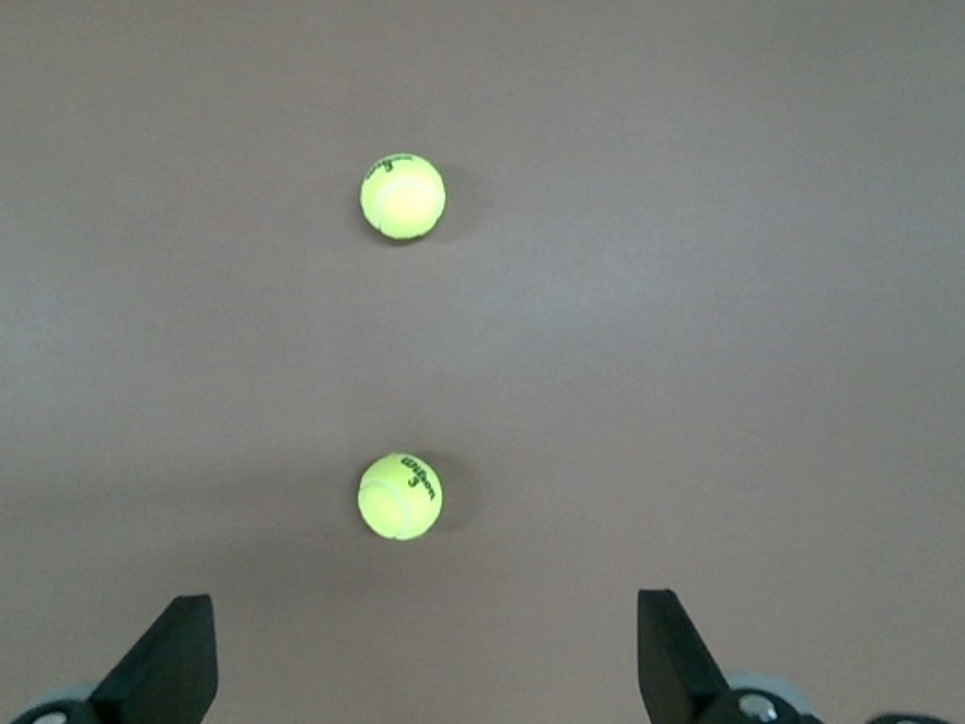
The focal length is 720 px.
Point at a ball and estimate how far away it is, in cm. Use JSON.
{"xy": [401, 496], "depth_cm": 55.9}
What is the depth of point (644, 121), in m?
0.621
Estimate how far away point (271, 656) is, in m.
0.620
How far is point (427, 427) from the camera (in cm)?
62.1
